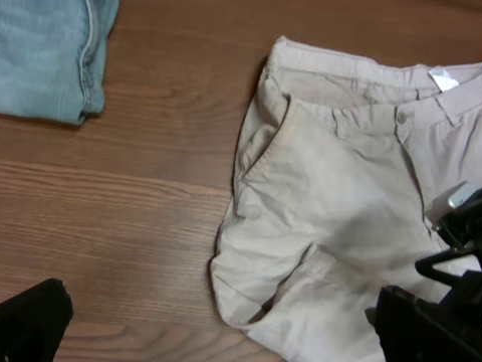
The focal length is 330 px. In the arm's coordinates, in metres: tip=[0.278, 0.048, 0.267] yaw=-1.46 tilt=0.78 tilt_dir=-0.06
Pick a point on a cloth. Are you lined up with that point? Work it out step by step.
Cloth: at (4, 54)
Where the gripper would land if lowered vertically: (179, 287)
Error right in the image ≈ -0.215 m
Error up in the image ≈ 0.254 m
Image right, in the arm's axes = (cos(yaw), sin(yaw)) = (cos(-1.46), sin(-1.46)) = (0.111, -0.994)
Image up, in the arm's axes = (-sin(yaw), cos(yaw)) = (0.994, 0.111)
Move = error right × image right + error up × image up = -0.215 × (0.111, -0.994) + 0.254 × (0.994, 0.111) = (0.229, 0.242) m
Target = tip + move = (0.278, 0.048) + (0.229, 0.242) = (0.507, 0.290) m
Distance to move = √(0.229² + 0.242²) = 0.333 m
Lined up (within 0.02 m)? 0.333 ≥ 0.02, so no
